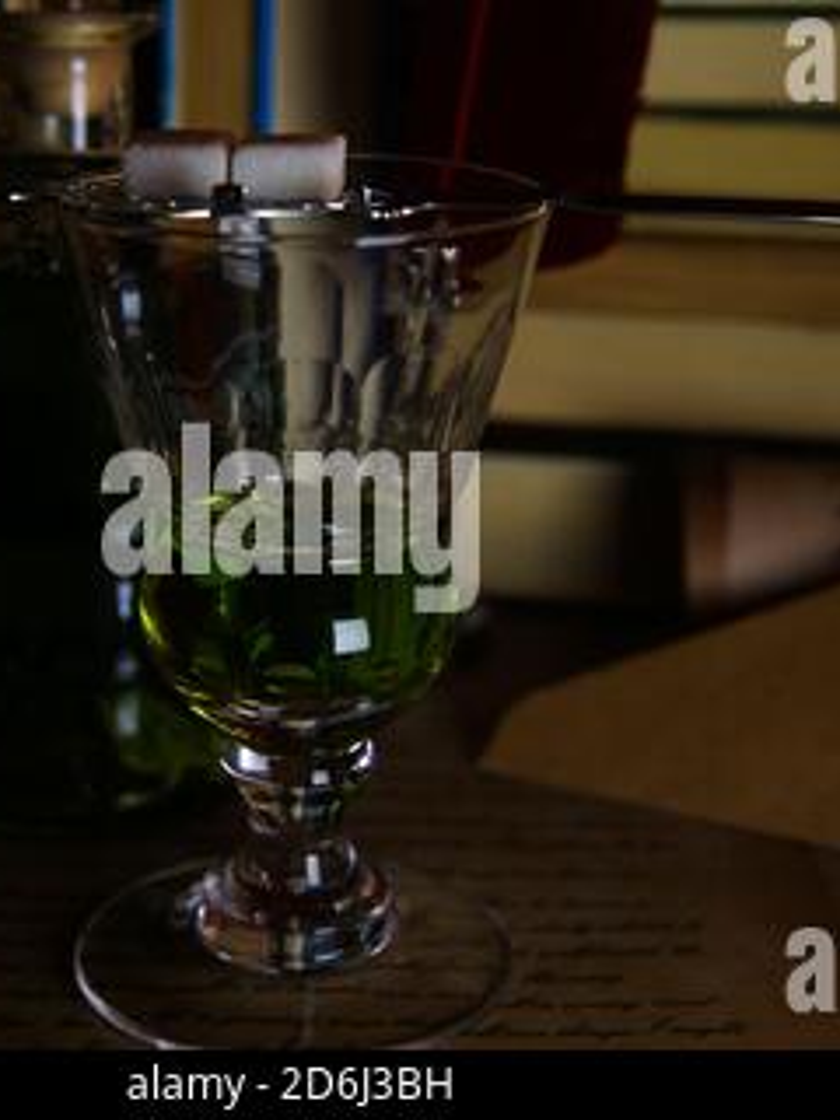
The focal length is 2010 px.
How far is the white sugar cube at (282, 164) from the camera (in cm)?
43.3
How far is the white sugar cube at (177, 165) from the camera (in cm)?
43.4
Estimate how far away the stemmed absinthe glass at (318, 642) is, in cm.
45.5
